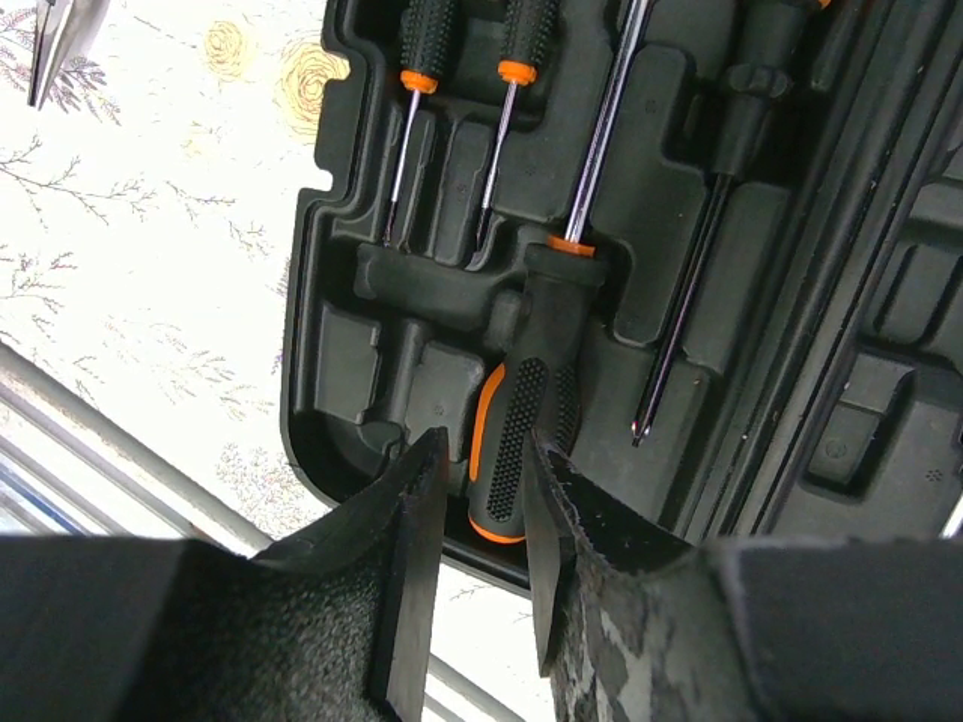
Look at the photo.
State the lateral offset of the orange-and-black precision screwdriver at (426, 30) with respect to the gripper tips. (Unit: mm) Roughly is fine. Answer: left 17 mm
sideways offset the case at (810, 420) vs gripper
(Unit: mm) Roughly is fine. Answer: right 86 mm
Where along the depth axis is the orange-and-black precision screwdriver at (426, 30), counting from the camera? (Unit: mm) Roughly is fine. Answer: 170 mm
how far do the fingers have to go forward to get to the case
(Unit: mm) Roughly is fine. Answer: 7 mm
